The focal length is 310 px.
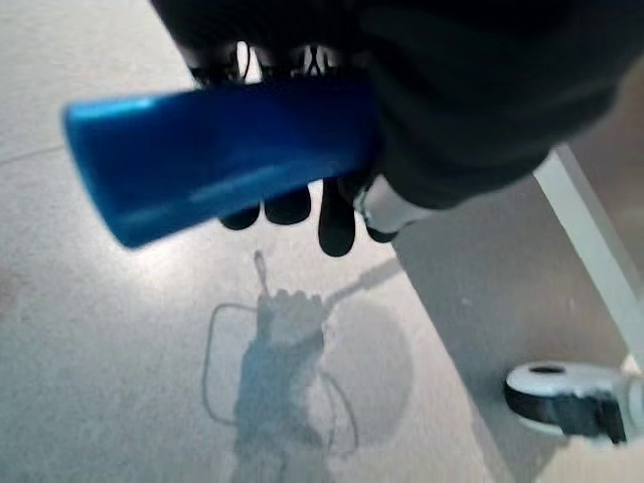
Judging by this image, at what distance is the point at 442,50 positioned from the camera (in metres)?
0.06

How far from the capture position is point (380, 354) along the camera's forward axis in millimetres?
393

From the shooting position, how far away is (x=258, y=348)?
356 millimetres

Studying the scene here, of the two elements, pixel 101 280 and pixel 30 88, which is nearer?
pixel 101 280

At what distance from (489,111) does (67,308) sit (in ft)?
1.30

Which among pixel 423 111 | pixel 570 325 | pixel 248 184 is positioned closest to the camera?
pixel 423 111

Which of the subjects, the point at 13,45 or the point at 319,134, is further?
the point at 13,45

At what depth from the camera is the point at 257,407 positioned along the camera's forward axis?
0.34 m

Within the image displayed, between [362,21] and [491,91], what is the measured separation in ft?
0.12

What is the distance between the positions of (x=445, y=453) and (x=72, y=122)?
1.503 feet

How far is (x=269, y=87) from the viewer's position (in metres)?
0.10

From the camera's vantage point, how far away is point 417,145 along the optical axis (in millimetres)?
85

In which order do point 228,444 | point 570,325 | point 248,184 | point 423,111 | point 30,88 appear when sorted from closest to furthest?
point 423,111
point 248,184
point 228,444
point 30,88
point 570,325

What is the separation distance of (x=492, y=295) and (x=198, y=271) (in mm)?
401

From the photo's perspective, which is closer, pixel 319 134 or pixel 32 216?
pixel 319 134

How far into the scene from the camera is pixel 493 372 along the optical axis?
1.402 ft

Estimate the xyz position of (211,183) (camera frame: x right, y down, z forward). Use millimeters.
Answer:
(-33, -21, 89)

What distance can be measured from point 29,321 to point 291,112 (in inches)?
14.29

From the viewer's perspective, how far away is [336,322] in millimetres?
389

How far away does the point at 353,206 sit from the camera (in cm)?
13.1

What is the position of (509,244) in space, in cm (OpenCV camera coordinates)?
(28.2, -2.2, 49.1)

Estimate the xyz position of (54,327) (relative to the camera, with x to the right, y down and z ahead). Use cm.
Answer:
(-26.9, 6.8, 30.9)

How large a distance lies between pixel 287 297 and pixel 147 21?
1.368ft
